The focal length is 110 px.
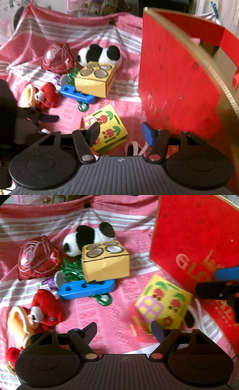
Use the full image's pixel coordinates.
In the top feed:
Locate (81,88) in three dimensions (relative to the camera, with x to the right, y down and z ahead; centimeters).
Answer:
(-11.2, -2.8, 32.1)

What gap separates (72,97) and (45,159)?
0.326 meters

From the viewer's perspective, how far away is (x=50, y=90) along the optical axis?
1.083 ft

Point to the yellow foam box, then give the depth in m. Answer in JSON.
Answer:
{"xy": [109, 127], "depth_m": 0.230}

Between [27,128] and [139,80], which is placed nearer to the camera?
[27,128]

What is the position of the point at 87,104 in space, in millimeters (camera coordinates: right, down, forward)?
(-99, 23, 348)

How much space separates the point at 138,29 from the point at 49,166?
1.691 feet

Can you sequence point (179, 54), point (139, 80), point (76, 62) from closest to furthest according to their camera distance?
point (179, 54)
point (139, 80)
point (76, 62)

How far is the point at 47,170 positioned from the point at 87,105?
1.035 feet

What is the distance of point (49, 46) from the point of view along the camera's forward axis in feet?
1.265

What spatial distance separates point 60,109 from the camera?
343 mm

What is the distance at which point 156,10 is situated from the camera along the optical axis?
0.166 m

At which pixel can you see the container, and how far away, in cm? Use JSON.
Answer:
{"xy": [177, 82], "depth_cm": 13.1}

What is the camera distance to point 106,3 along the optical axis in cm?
47.5

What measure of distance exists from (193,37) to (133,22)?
0.920 ft

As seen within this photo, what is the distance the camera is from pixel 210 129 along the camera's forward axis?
0.250 feet

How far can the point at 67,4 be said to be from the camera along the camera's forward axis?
0.598 meters

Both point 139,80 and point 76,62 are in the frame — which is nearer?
point 139,80

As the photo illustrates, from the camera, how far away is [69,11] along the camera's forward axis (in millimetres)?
646

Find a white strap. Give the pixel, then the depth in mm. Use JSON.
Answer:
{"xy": [135, 148], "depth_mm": 245}
